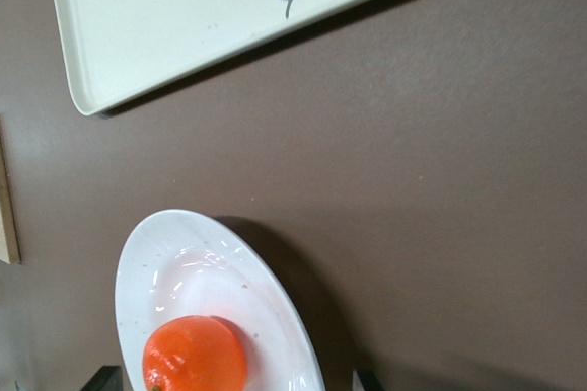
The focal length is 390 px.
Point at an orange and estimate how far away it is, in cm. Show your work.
Pixel: (194, 357)
Opposite edges: (146, 386), (244, 354)
Size in pixels = sqrt((244 - 146)^2 + (386 - 354)^2) = 103 px
Physical size ≈ 6.8 cm
Distance from the camera = focal length * physical size / size in pixels = 390 * 6.8 / 103 = 25.7 cm
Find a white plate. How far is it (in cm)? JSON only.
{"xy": [185, 265], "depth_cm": 30.2}
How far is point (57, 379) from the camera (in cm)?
62.8
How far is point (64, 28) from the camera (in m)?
0.373
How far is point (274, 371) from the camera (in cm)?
26.2
